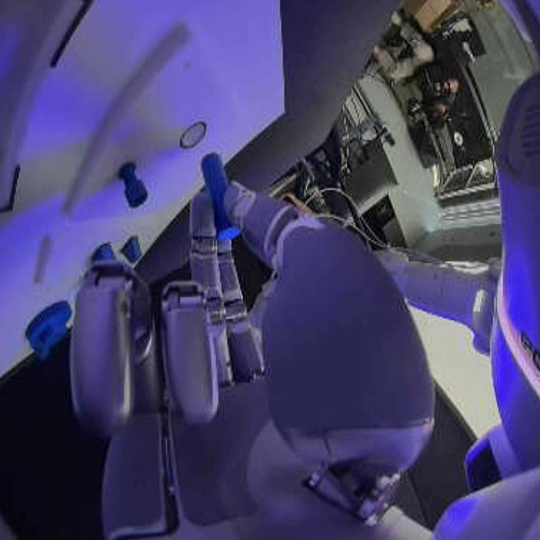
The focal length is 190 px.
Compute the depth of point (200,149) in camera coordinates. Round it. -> I'd say 14 cm.
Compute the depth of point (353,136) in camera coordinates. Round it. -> I'd say 120 cm.
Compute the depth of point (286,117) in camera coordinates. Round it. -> I'd say 22 cm.
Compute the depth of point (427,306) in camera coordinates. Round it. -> I'd say 35 cm.
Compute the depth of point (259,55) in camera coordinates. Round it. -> I'd say 10 cm.
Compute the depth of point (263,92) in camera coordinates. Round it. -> I'd say 14 cm.
